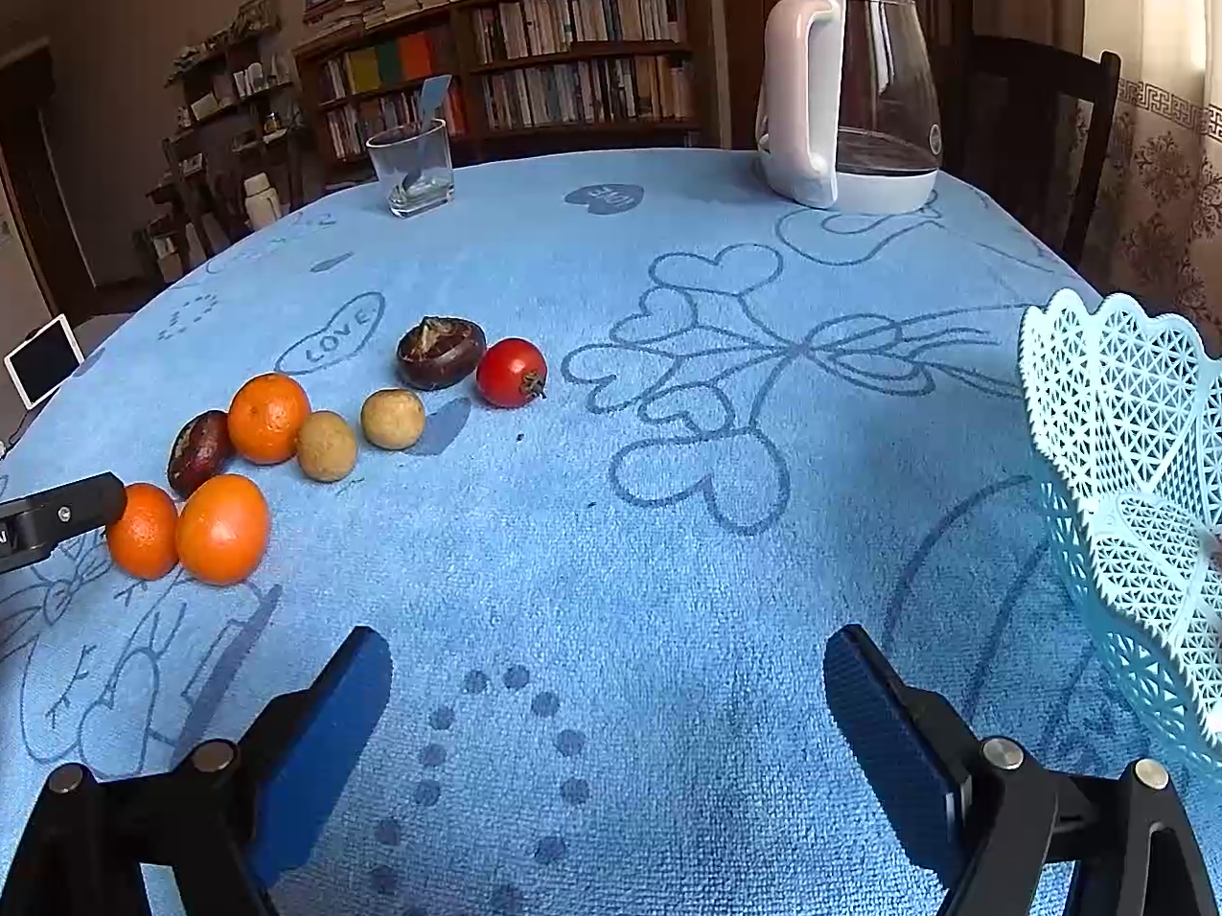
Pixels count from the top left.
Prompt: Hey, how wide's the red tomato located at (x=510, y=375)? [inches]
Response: 1.1

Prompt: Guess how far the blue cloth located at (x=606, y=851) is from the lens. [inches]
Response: 4.4

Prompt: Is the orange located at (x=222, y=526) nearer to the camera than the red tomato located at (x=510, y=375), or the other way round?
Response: orange

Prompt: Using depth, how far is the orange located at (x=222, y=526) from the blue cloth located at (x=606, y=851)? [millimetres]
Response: 156

